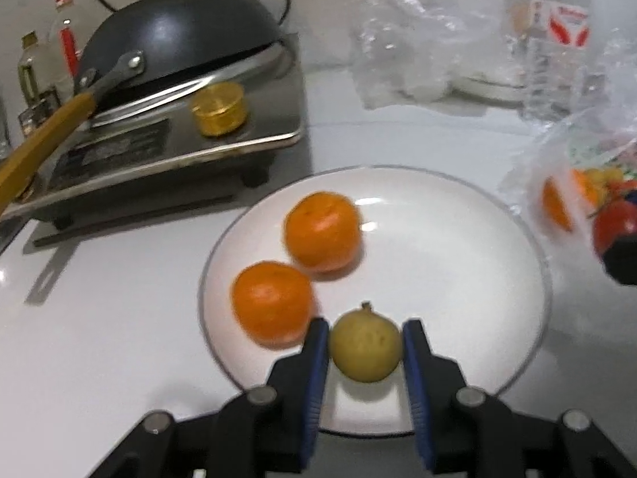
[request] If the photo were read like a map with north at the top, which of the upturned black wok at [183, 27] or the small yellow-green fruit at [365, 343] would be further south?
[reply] the small yellow-green fruit
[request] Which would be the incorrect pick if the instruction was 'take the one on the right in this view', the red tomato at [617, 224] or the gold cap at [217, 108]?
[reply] the gold cap
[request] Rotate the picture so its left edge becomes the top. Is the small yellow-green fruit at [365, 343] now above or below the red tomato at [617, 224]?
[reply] above
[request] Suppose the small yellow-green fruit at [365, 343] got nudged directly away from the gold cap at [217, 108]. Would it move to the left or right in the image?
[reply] right
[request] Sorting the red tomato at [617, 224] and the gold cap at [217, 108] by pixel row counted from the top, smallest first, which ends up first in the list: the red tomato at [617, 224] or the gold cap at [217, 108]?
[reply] the gold cap
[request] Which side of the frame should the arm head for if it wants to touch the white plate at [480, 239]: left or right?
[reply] right
